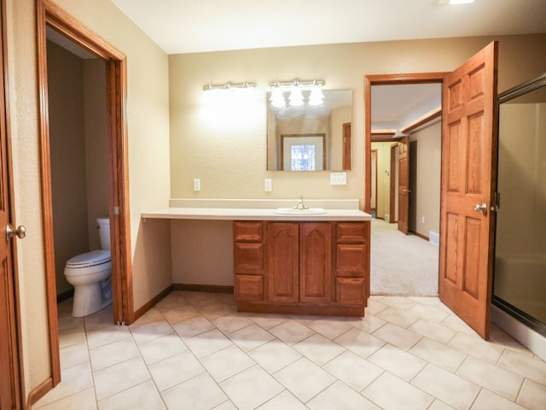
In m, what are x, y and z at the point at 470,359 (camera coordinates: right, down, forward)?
(1.19, 0.93, 1.68)

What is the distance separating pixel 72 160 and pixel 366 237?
109 inches

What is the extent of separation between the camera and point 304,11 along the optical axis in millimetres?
1996

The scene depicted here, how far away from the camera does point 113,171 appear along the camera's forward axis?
202 cm

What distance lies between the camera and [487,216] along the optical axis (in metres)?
1.82

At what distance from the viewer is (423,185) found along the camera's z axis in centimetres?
532

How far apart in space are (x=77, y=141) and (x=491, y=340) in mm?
3808

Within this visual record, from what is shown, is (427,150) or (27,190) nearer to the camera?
(27,190)

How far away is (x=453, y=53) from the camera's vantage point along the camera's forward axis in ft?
7.84

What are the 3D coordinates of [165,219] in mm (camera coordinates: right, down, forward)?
(-1034, 144, 2680)

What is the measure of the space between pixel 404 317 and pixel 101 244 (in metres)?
2.75

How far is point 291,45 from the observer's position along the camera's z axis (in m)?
2.50

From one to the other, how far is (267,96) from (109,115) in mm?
1313

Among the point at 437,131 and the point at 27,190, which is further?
the point at 437,131

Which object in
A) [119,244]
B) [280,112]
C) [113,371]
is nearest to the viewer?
[113,371]

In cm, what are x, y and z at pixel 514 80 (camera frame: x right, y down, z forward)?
(205, -105, 235)

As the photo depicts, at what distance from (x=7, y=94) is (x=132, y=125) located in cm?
95

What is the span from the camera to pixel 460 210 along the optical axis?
216 centimetres

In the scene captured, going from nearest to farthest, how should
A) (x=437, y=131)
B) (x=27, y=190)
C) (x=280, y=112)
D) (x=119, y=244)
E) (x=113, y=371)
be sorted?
(x=27, y=190)
(x=113, y=371)
(x=119, y=244)
(x=280, y=112)
(x=437, y=131)

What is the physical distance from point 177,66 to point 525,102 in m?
3.13

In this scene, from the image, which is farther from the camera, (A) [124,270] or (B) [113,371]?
(A) [124,270]

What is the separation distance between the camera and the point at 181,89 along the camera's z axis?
8.75 feet

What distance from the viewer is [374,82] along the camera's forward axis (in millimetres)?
2484
